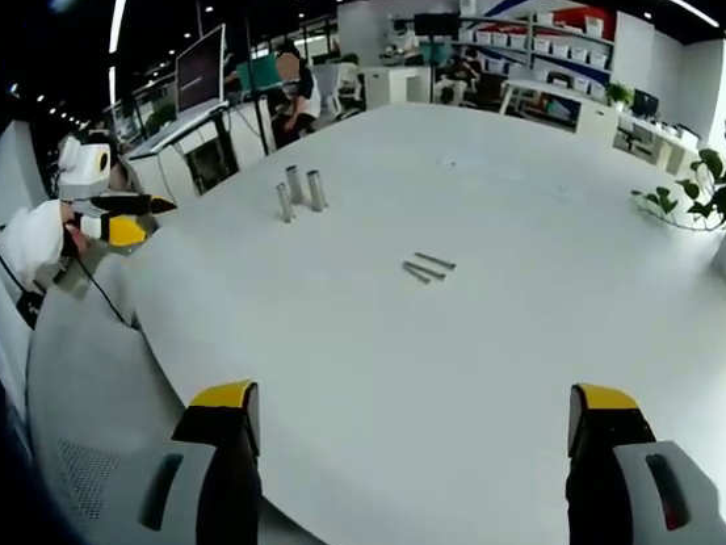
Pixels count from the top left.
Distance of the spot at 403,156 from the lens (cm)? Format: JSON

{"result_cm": 55.6}

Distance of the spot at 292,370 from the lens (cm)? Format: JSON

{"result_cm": 24.3}

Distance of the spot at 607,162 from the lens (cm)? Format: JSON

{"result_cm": 51.6}

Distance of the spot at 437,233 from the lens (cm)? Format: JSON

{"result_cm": 35.6}

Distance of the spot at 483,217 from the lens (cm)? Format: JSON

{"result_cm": 37.1}

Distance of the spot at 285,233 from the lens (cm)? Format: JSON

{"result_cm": 40.3}

